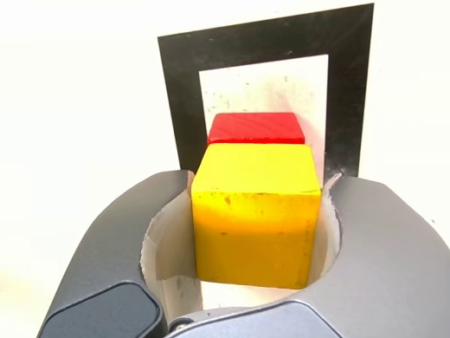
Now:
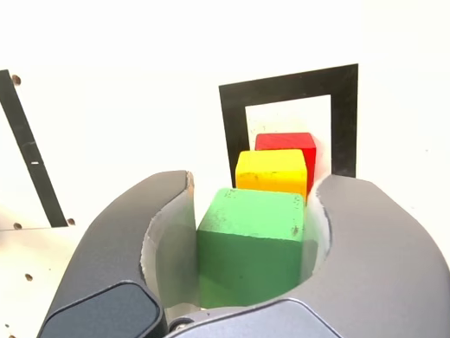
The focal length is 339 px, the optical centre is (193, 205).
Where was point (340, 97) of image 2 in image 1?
[343, 59]
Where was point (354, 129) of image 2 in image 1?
[360, 109]
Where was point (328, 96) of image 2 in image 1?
[324, 57]
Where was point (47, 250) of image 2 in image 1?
out of view
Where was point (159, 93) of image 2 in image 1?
[69, 48]
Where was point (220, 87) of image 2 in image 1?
[160, 39]
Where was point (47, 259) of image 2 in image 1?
out of view
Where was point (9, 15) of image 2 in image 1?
out of view
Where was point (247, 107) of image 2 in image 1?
[202, 73]
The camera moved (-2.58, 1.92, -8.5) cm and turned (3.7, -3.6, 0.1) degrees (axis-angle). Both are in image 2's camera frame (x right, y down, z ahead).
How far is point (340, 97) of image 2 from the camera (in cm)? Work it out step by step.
In image 1: (343, 59)
Lens distortion: small
Corrected for the turn = (343, 59) rotated by (-3.7, 3.6, -0.1) degrees = (365, 80)
Parallax in x = 365 - 340 = 25 px
Pixels from centre = 365 - 193 = 172 px
Depth = (focal length * move right - pixels from centre * move ahead) / parallax = (339 * (-2.58) - 172 * (-8.5)) / 25 = (-874.62 - (-1462)) / 25 = 587.38 / 25 = 23.5 cm
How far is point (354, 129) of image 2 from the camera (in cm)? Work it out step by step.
In image 1: (360, 109)
Lens distortion: small
Corrected for the turn = (360, 109) rotated by (-3.7, 3.6, -0.1) degrees = (384, 129)
Parallax in x = 384 - 354 = 30 px
Pixels from centre = 384 - 193 = 191 px
Depth = (focal length * move right - pixels from centre * move ahead) / parallax = (339 * (-2.58) - 191 * (-8.5)) / 30 = (-874.62 - (-1623.5)) / 30 = 748.88 / 30 = 25.0 cm
